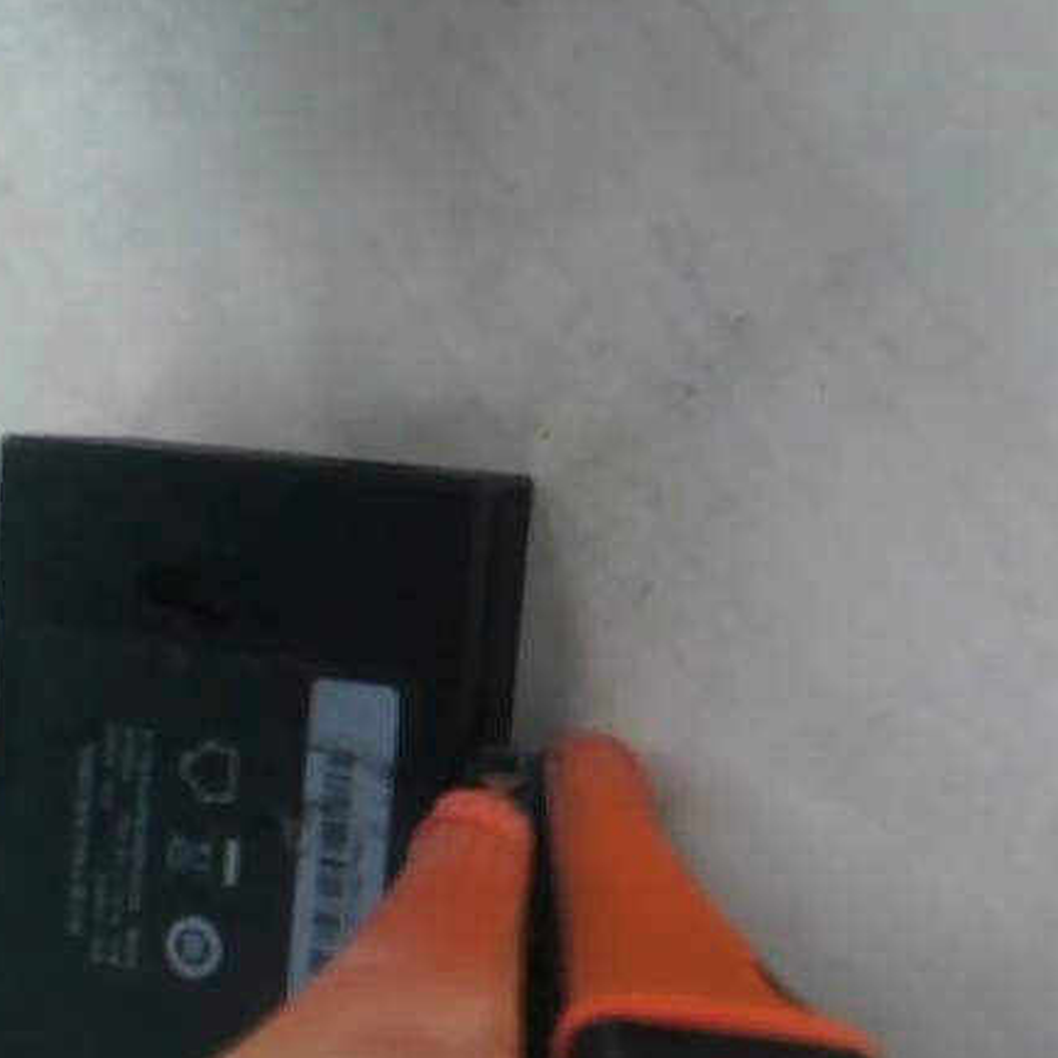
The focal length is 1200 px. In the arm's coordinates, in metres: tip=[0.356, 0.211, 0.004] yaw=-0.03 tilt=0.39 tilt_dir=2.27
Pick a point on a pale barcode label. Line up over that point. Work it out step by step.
Pale barcode label: at (353, 809)
Going straight down, the gripper lands at: (585, 779)
Gap right in the picture ~ -0.013 m
Gap up in the picture ~ 0.006 m, after correcting for the viewing angle (in raw pixels, the point is below the landing spot)
Picture right, in the arm's axes = (cos(yaw), sin(yaw)) = (cos(-0.03), sin(-0.03)) = (1.000, -0.030)
Picture up, in the arm's axes = (-sin(yaw), cos(yaw)) = (0.030, 1.000)
Move = gap right * picture right + gap up * picture up = -0.013 * (1.000, -0.030) + 0.006 * (0.030, 1.000) = (-0.013, 0.006) m
Target = tip + move = (0.356, 0.211) + (-0.013, 0.006) = (0.343, 0.217) m
Distance to move = sqrt((-0.013)**2 + 0.006**2) = 0.014 m
Lined up already (within 0.02 m)? 0.014 < 0.02, so yes
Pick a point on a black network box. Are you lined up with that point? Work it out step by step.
Black network box: at (140, 637)
Going straight down, the gripper lands at: (585, 779)
Gap right in the picture ~ -0.035 m
Gap up in the picture ~ 0.020 m
Picture right, in the arm's axes = (cos(yaw), sin(yaw)) = (cos(-0.03), sin(-0.03)) = (1.000, -0.030)
Picture up, in the arm's axes = (-sin(yaw), cos(yaw)) = (0.030, 1.000)
Move = gap right * picture right + gap up * picture up = -0.035 * (1.000, -0.030) + 0.020 * (0.030, 1.000) = (-0.034, 0.021) m
Target = tip + move = (0.356, 0.211) + (-0.034, 0.021) = (0.322, 0.232) m
Distance to move = sqrt((-0.034)**2 + 0.021**2) = 0.040 m
Lined up (within 0.02 m)? 0.040 >= 0.02, so no
